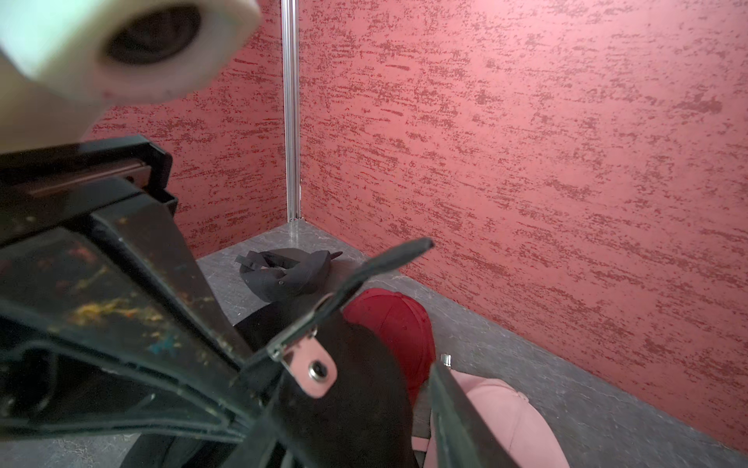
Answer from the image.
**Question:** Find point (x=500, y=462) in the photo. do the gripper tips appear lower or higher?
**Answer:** In the photo, the gripper tips appear higher than point (x=500, y=462).

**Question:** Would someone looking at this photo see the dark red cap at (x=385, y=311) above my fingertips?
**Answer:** Yes.

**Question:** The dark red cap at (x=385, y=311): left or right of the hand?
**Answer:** It's right for the dark red cap at (x=385, y=311).

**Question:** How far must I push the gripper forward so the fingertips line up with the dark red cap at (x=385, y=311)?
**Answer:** Estimated 0.283 m.

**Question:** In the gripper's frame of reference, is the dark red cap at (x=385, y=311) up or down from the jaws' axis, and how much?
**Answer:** Move 0.231 m down.

